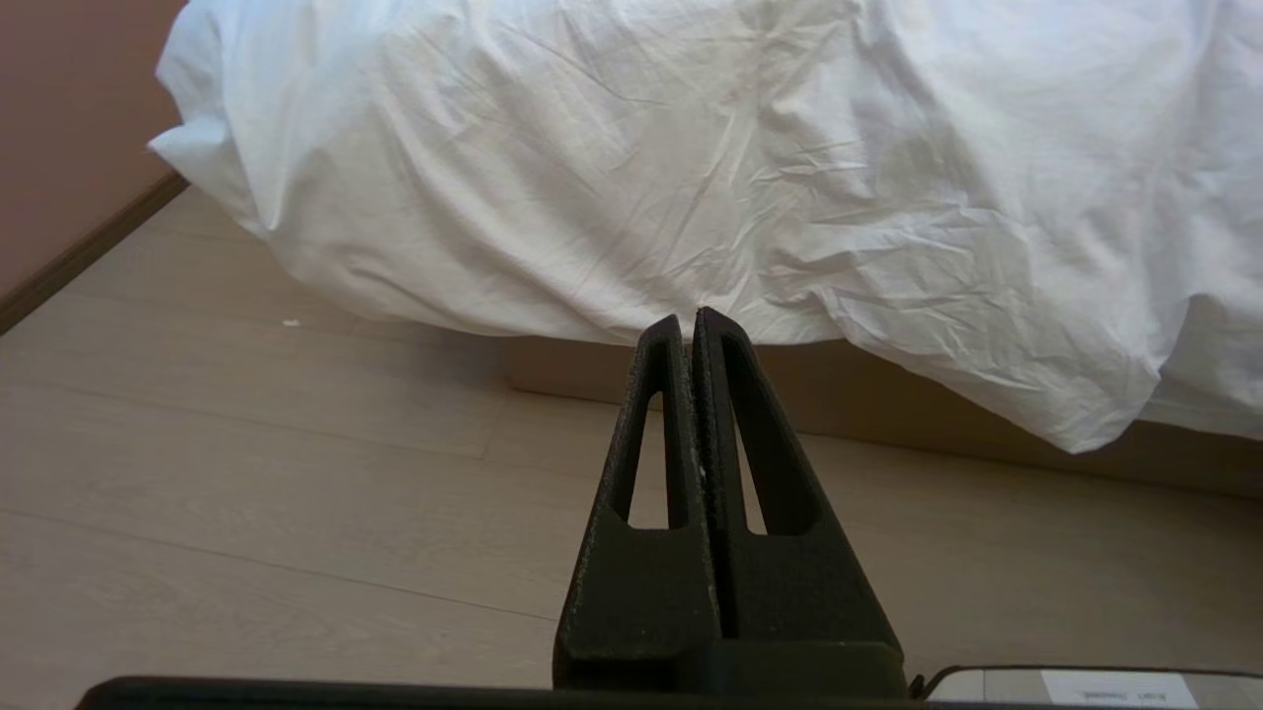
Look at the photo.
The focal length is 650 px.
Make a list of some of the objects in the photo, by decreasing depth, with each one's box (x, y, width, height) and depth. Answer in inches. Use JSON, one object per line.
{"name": "wooden bed frame", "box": [503, 337, 760, 161], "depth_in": 33.6}
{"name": "white bed sheet", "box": [152, 0, 1111, 452], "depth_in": 17.9}

